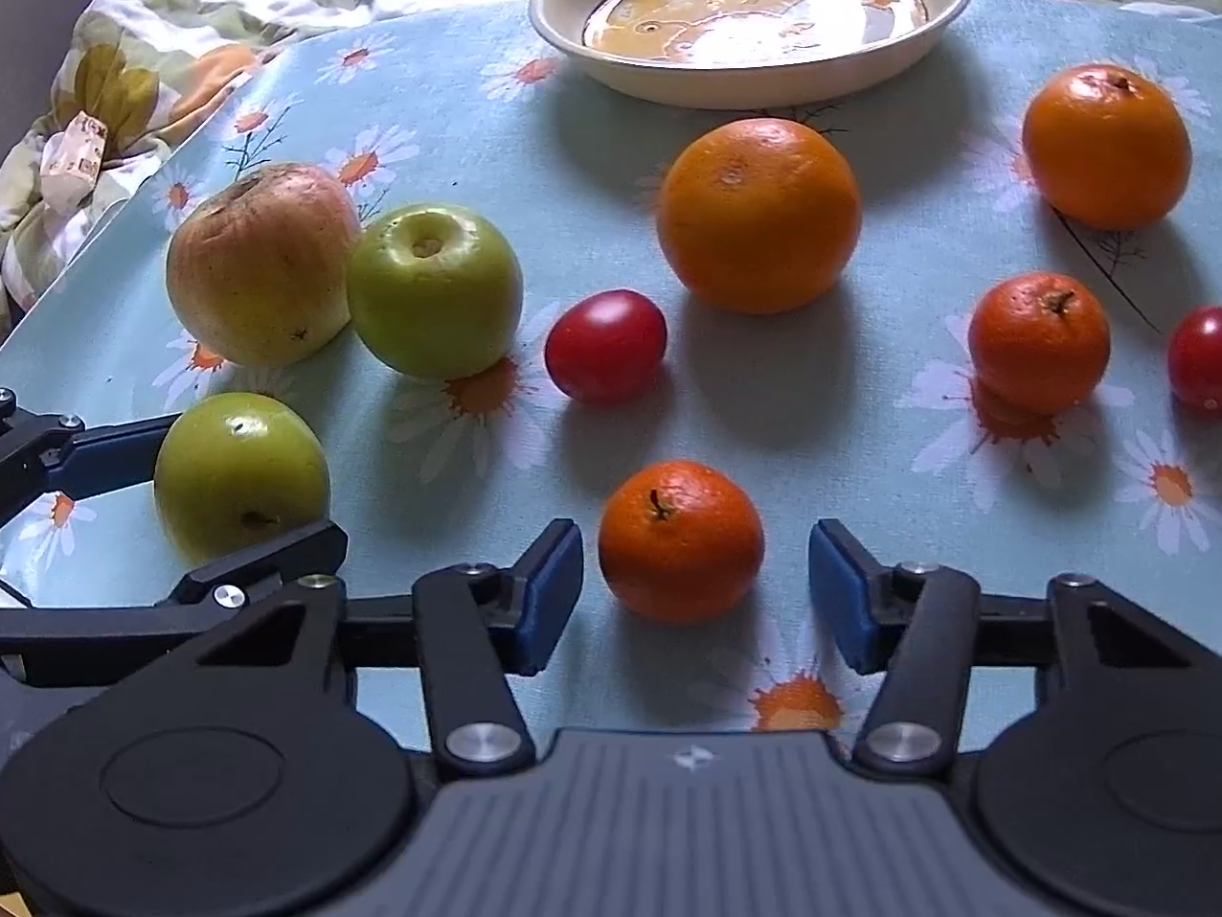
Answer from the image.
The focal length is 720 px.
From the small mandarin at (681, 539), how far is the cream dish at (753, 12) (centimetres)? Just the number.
26.7
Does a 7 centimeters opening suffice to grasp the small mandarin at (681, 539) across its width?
yes
